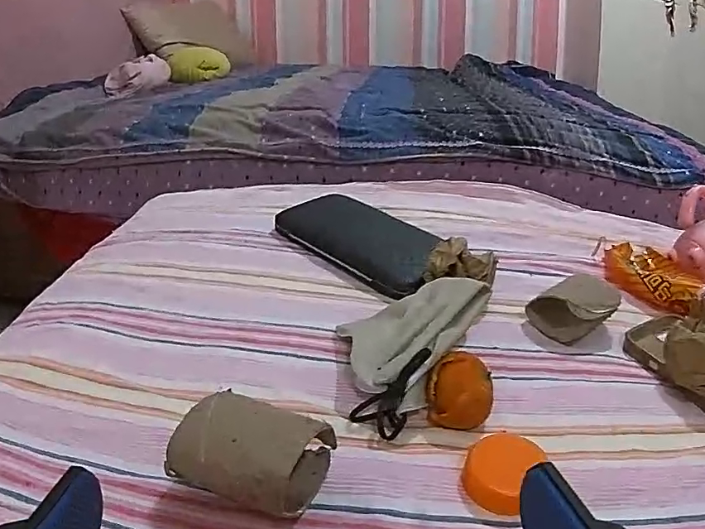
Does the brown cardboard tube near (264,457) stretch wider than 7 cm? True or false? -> false
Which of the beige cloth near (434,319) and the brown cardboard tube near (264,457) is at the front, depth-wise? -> That's the brown cardboard tube.
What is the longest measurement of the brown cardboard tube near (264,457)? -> around 6.4 cm
